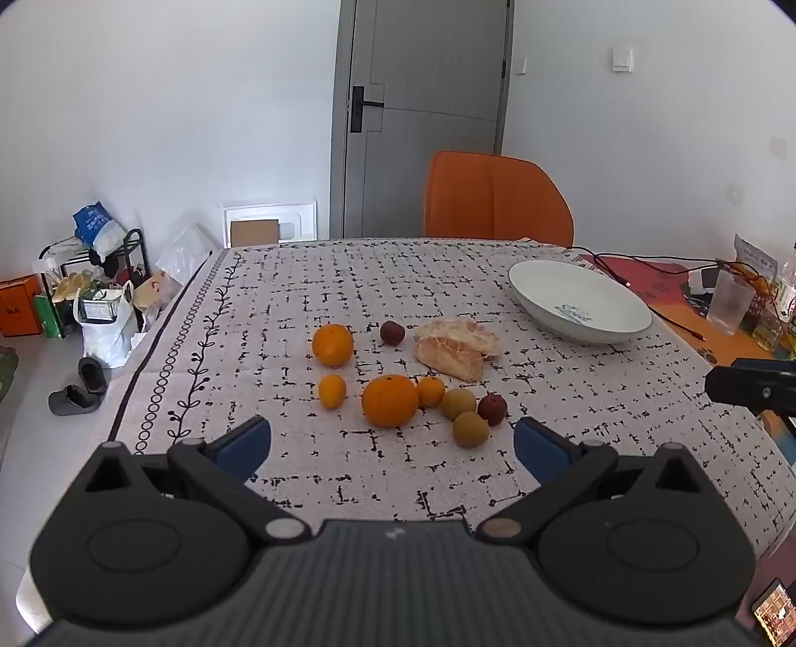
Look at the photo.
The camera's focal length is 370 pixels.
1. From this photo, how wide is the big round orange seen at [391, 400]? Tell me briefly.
Approximately 4.2 cm.
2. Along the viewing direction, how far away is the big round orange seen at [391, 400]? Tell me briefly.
Close to 26.7 cm.
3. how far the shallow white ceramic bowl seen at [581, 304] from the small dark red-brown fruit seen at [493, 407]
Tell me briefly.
Straight line: 28.9 cm.
